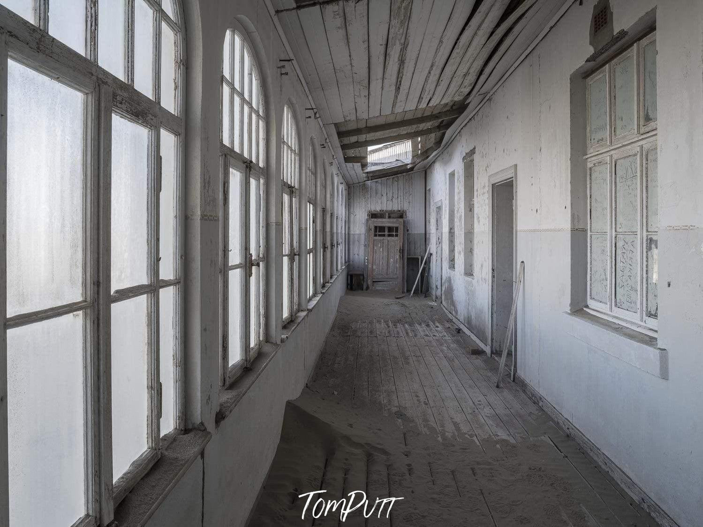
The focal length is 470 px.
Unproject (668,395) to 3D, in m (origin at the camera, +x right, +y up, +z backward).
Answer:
(1.60, -0.67, -2.38)

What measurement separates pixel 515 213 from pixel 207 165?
12.5 ft

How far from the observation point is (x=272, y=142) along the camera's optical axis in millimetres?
3160

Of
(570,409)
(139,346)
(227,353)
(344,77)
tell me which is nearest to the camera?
(139,346)

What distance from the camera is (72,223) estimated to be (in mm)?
1094

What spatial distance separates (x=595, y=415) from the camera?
317 centimetres

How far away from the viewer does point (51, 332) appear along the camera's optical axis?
1015 millimetres

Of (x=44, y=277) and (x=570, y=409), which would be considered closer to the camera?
(x=44, y=277)

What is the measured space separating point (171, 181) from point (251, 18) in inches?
51.1

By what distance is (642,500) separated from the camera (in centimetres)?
259

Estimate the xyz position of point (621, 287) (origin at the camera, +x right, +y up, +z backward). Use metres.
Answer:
(1.76, -0.16, -3.09)

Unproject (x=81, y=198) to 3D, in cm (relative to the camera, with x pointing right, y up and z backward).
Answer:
(-64, 15, -112)

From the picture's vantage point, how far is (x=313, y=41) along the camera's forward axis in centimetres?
362

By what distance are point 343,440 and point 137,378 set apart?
2173mm

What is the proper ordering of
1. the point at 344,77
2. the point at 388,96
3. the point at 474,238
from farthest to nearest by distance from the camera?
the point at 474,238 > the point at 388,96 > the point at 344,77

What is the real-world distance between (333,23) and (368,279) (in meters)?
10.1

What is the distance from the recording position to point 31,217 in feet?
3.16

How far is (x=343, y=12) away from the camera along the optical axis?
3178 mm

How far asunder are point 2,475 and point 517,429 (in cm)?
359

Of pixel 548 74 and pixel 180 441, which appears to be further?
pixel 548 74

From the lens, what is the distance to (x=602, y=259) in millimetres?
3348

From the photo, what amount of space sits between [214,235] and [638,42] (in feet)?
8.94

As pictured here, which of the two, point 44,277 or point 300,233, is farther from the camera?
point 300,233
